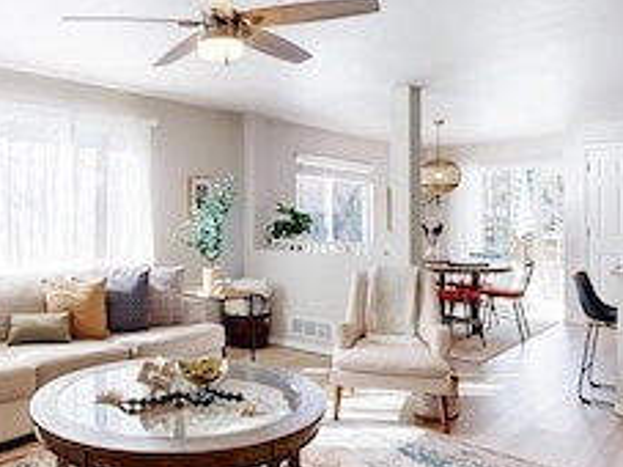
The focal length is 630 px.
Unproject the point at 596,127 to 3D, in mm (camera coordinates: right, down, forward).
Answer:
(3009, -1078, 7752)

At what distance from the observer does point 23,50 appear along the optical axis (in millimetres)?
3910

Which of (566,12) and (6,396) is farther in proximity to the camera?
(566,12)

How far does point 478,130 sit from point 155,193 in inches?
167

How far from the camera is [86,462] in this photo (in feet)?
6.14

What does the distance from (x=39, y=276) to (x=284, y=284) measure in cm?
254

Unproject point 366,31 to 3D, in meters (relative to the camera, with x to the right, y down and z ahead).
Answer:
(0.25, -1.13, 3.90)

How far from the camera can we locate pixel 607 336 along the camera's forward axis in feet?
21.9

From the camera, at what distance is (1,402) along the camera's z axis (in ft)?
9.71

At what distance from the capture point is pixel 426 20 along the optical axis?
3.73 m

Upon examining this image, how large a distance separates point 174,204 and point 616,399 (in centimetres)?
368

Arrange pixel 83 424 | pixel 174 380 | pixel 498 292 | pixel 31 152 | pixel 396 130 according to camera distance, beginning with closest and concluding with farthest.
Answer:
pixel 83 424
pixel 174 380
pixel 31 152
pixel 396 130
pixel 498 292

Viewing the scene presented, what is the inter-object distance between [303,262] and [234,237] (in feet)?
2.46

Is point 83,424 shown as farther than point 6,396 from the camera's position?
No

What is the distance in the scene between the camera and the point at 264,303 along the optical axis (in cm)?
588

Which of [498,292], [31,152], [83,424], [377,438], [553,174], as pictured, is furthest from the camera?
[553,174]

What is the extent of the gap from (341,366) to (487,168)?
608cm

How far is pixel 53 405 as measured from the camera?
2337 millimetres

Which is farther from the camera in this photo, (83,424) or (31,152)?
(31,152)

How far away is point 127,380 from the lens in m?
2.79

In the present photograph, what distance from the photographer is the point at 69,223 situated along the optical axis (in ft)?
15.2

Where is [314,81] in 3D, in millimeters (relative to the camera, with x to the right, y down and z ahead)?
(-60, -1136, 5093)

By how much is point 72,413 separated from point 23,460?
3.04ft
